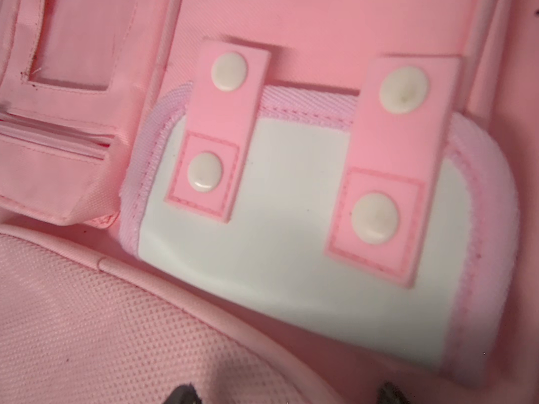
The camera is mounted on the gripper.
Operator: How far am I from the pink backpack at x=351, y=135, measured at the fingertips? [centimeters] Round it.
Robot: 6 centimetres
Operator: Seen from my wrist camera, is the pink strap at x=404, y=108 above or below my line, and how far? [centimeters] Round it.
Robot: 6 centimetres up
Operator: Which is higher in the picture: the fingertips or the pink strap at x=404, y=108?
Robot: the pink strap at x=404, y=108
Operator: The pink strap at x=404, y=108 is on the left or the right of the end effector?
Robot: right
